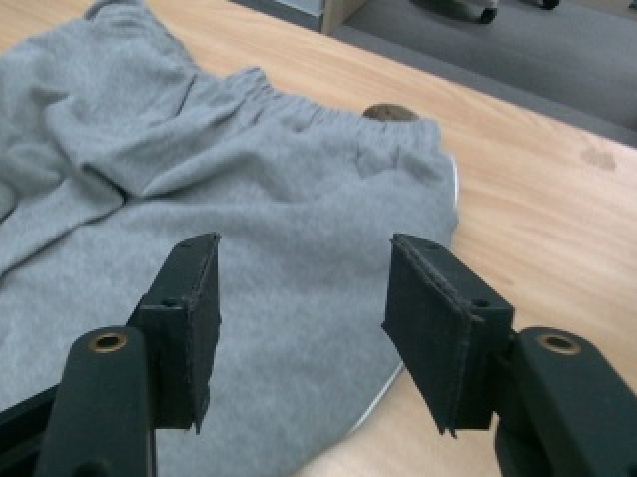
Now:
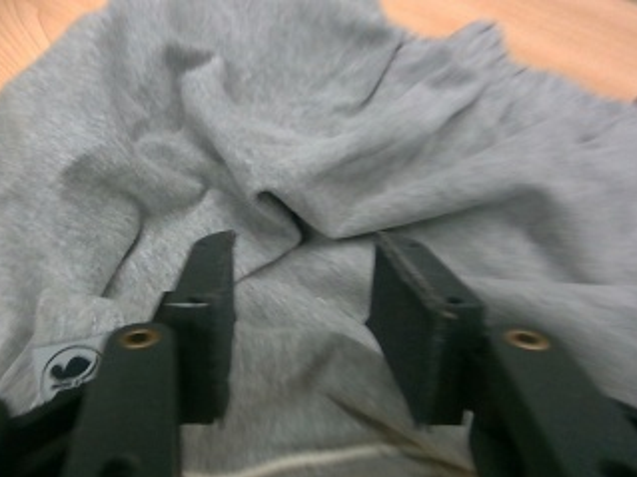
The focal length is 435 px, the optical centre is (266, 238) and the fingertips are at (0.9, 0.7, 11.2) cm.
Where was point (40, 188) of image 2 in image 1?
out of view
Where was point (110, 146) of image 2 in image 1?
out of view
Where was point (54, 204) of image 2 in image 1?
out of view
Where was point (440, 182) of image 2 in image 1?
[203, 156]
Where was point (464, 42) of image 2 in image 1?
[234, 78]
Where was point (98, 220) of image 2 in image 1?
out of view
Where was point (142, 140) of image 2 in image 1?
[15, 147]
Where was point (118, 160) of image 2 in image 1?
out of view
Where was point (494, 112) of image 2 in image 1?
[247, 117]
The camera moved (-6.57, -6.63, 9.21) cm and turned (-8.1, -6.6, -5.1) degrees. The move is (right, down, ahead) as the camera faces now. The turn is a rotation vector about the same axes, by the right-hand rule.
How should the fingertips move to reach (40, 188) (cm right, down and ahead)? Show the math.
Match in image 1: out of view, so can't triangulate
Estimated depth ≈ 15.0 cm
Right of the camera = (x - centre x) * depth / focal length = (40 - 266) * 15.0 / 435 = -7.8 cm
Down from the camera = (y - centre y) * depth / focal length = (188 - 238) * 15.0 / 435 = -1.7 cm
Offset = (right, down, depth) - fingertips = (-7.8, -1.7, 15.0) - (0.9, 0.7, 11.2) = (-8.7, -2.4, 3.8) cm
Between the fingers? no
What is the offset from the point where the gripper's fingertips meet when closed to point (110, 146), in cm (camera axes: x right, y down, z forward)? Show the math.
Match in image 1: out of view, so can't triangulate
Estimated depth ≈ 15.4 cm
Right of the camera = (x - centre x) * depth / focal length = (110 - 266) * 15.4 / 435 = -5.5 cm
Down from the camera = (y - centre y) * depth / focal length = (146 - 238) * 15.4 / 435 = -3.3 cm
Offset = (right, down, depth) - fingertips = (-5.5, -3.3, 15.4) - (0.9, 0.7, 11.2) = (-6.4, -4.0, 4.2) cm
Between the fingers? no
